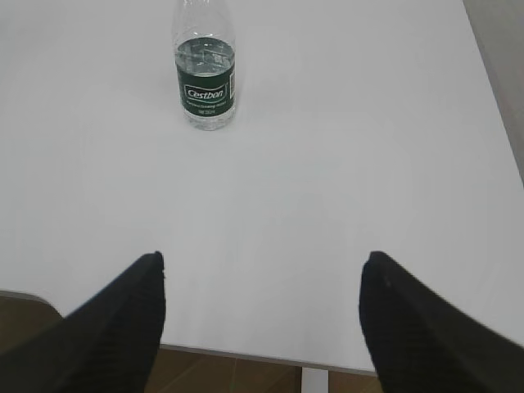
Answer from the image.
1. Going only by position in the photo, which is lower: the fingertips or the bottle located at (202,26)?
the fingertips
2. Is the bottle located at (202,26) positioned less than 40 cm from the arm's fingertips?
yes
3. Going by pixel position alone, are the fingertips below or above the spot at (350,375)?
above
